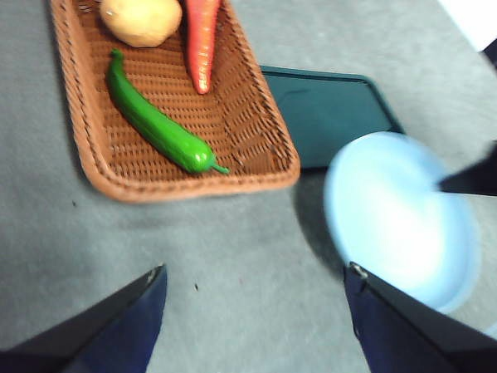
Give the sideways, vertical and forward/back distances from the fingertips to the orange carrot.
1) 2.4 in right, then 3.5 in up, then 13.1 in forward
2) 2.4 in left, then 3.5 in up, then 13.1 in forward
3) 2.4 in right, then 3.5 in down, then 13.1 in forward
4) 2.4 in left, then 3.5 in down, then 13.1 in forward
2)
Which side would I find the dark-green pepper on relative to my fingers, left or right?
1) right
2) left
2)
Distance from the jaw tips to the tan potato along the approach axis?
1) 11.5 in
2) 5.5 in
1)
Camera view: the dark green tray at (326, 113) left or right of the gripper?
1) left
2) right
2)
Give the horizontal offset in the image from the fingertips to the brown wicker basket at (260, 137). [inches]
0.1 in right.
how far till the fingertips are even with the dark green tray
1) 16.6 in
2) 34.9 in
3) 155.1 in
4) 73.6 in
1)
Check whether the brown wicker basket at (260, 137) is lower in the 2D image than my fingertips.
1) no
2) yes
1)
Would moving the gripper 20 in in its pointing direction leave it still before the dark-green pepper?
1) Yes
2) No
2)
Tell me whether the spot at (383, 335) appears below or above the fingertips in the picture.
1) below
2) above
1)
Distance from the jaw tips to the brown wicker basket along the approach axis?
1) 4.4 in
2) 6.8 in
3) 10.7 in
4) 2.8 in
3)
